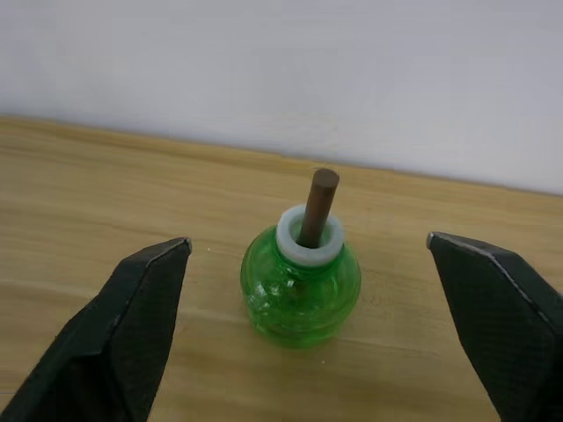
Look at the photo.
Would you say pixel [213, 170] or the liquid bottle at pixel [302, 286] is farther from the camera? pixel [213, 170]
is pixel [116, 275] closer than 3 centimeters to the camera no
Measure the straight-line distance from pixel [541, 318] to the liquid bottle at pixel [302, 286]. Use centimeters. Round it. 6 centimeters
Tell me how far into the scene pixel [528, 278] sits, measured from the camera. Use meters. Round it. 0.07 meters
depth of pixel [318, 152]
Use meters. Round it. 0.20 meters
